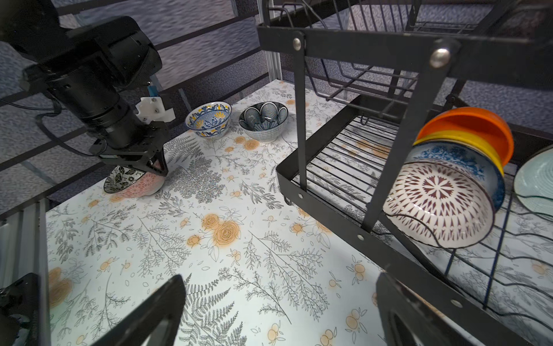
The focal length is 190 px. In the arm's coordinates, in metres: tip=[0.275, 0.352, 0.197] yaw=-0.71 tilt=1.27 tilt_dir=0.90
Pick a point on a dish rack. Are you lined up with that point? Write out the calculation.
Dish rack: pixel (300, 134)
Where the gripper would land, going straight down: (301, 344)
Offset right in the image ≈ 0.019 m
Offset up in the image ≈ 0.151 m
Image right, in the arm's axes = (cos(yaw), sin(yaw)) = (cos(-0.71), sin(-0.71)) = (0.758, -0.652)
Image up, in the arm's axes = (-sin(yaw), cos(yaw)) = (0.652, 0.758)
Move = offset right × image right + offset up × image up = 0.019 × (0.758, -0.652) + 0.151 × (0.652, 0.758) = (0.113, 0.102) m
New position = tip + move = (0.275, 0.352) + (0.113, 0.102) = (0.388, 0.454) m
Length of the move = √(0.113² + 0.102²) = 0.152 m
Lined up (within 0.02 m)? 0.152 ≥ 0.02, so no
